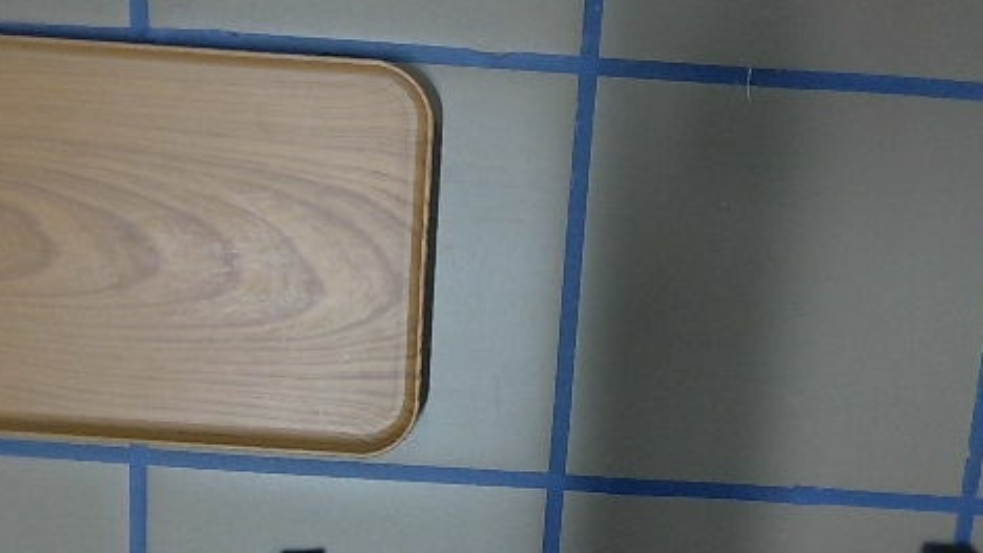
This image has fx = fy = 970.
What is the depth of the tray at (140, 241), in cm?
54.8
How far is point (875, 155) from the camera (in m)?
0.531
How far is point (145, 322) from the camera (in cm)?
54.1
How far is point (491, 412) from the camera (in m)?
0.553
